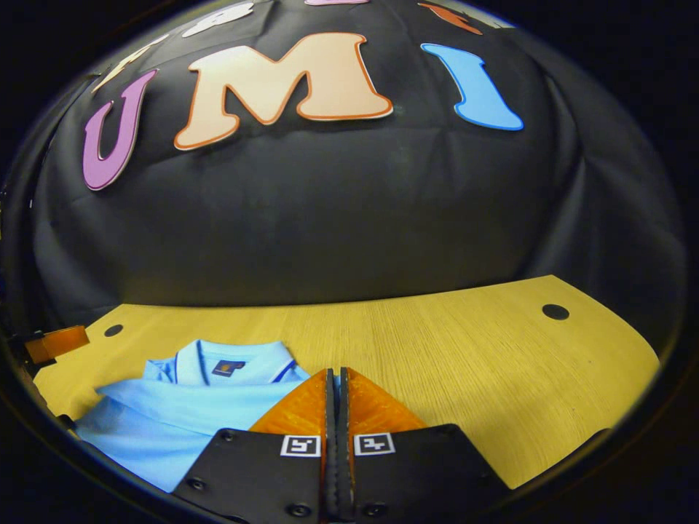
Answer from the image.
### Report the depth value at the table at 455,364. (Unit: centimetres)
roughly 22 centimetres

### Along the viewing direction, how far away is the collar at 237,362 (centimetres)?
roughly 25 centimetres

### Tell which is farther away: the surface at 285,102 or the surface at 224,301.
the surface at 224,301

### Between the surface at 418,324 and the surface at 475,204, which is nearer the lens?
the surface at 418,324

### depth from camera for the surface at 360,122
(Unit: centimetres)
roughly 31 centimetres

